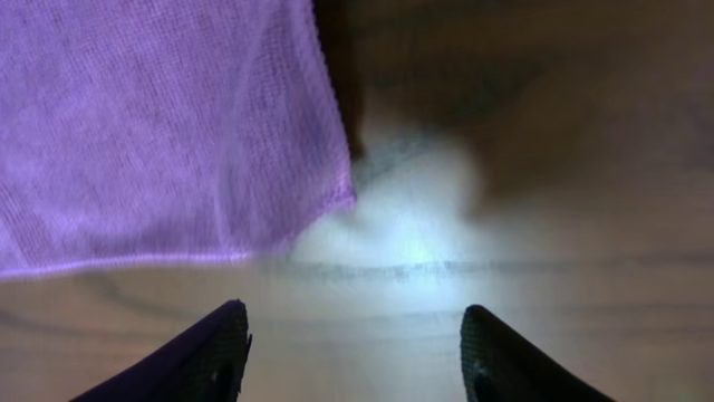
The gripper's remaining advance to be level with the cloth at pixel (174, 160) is 5.1 cm.
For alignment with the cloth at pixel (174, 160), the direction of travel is left.
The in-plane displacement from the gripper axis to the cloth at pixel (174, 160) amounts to 6.4 cm left and 3.0 cm up.
